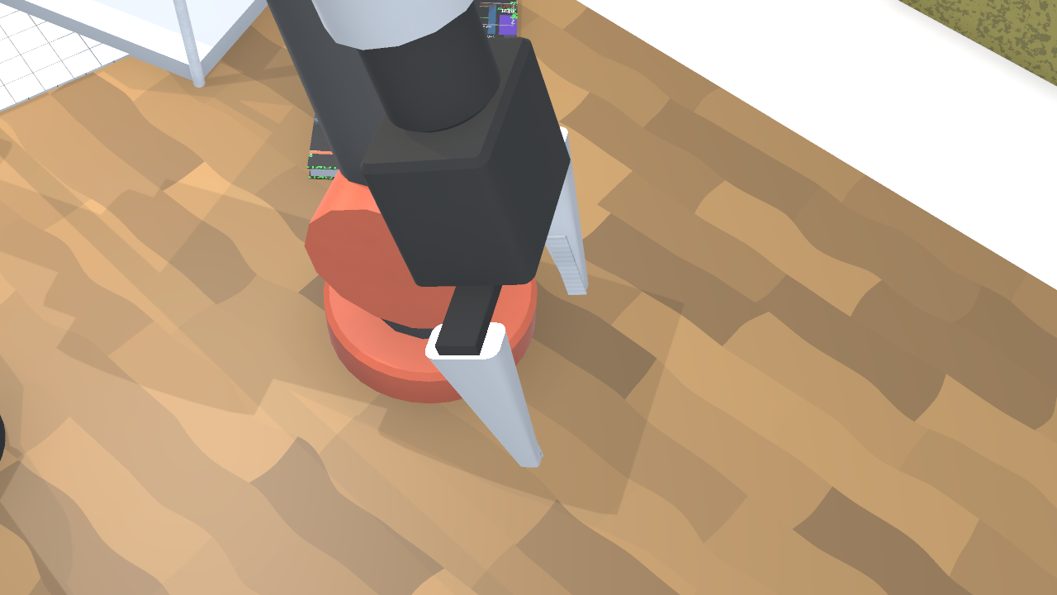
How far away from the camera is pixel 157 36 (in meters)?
0.985

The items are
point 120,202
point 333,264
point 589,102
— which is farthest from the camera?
point 589,102

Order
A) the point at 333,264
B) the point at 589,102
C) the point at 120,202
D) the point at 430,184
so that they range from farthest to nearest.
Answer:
the point at 589,102
the point at 120,202
the point at 333,264
the point at 430,184

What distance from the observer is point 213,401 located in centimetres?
82.6

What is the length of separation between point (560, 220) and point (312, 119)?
480 mm

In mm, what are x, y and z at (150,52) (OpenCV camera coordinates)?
(-286, -185, 980)

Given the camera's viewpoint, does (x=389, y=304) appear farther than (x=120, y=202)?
No

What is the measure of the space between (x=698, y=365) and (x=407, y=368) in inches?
7.64

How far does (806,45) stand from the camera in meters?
1.914

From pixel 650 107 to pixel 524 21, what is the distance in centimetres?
13.1

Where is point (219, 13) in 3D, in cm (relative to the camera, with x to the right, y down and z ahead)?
(-23.9, -21.9, 100.2)

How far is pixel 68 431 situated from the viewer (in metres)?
0.810

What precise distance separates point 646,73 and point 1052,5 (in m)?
1.046

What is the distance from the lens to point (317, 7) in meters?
0.396

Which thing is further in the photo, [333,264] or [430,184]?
[333,264]

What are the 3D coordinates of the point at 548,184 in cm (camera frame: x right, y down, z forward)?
(0.7, -4.0, 46.1)

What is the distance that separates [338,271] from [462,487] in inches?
6.15

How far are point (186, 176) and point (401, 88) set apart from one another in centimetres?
56.1

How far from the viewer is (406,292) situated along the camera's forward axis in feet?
2.448

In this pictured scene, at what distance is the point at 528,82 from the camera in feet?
1.455

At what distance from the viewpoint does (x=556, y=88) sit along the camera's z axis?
993 mm

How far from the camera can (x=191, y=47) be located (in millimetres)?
946
